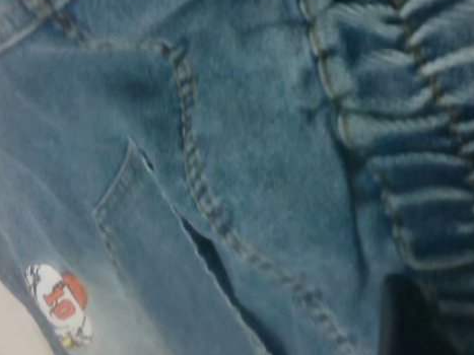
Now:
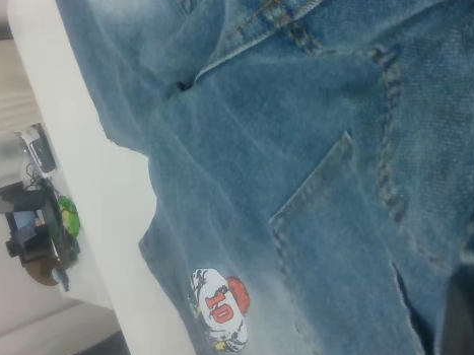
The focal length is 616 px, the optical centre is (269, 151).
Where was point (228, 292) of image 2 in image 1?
[65, 287]
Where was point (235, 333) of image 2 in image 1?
[80, 328]
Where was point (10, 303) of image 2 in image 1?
out of view
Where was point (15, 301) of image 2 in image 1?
out of view
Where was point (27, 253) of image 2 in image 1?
out of view
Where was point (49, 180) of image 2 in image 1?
out of view
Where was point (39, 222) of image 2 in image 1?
out of view
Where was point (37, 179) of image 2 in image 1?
out of view
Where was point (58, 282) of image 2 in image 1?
out of view
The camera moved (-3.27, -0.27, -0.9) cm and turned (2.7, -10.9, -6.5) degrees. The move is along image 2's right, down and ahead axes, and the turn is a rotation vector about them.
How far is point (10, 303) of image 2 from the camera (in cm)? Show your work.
In image 1: out of view, so can't triangulate
Depth by eye ~ 319.7 cm
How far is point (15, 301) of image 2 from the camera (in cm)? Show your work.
In image 1: out of view, so can't triangulate
Depth by eye ~ 320.5 cm
